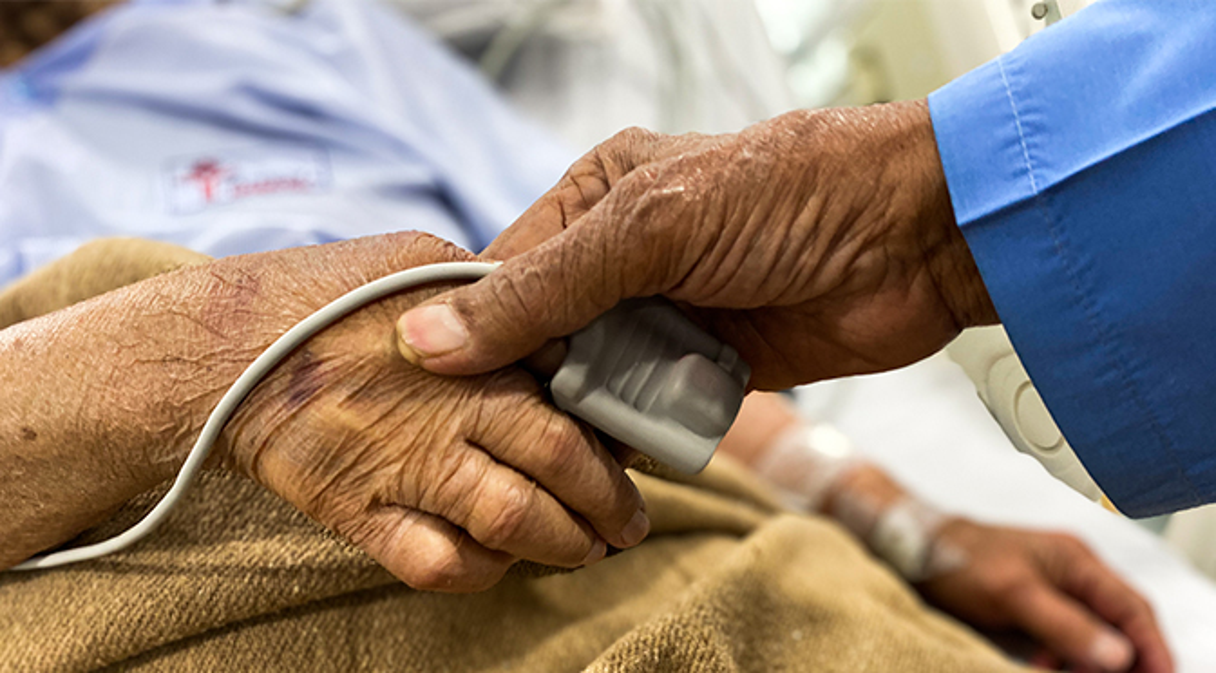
<question>depth from camera for the point at (151, 541)
Reply in plain English.</question>
<answer>Roughly 35.8 centimeters from the viewpoint.</answer>
<question>Can you estimate how far the point at (791, 189) is from the gray fingertip sensor clip @ (654, 382)? Reply in plain English.</question>
<answer>7.0 centimeters</answer>
<question>camera to the gray fingertip sensor clip @ (654, 382) distance pls
Reply in plain English.</question>
<answer>Depth: 33.0 centimeters.</answer>
<question>Report the depth value at the point at (907, 250). Reply in plain English.</question>
<answer>The depth is 35.0 centimeters.</answer>
